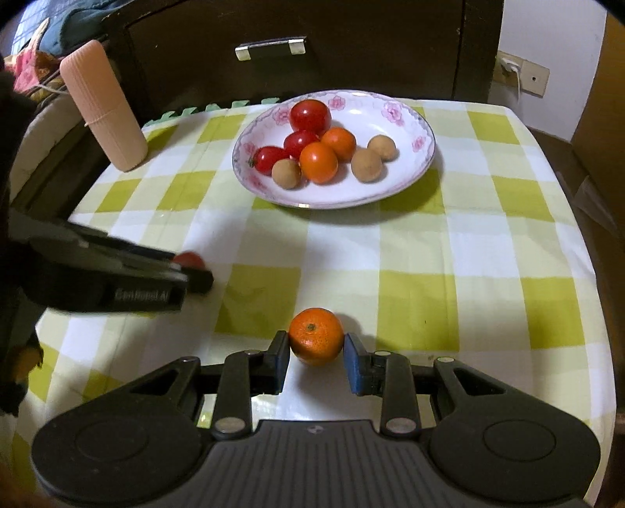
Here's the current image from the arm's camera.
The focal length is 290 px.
In this picture, how far from the camera is the table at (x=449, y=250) (inches)? Answer in JSON.
Answer: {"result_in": 8.0}
Would a 0.57 inches slot accommodate the oranges widthwise? Answer in JSON.
Answer: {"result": false}
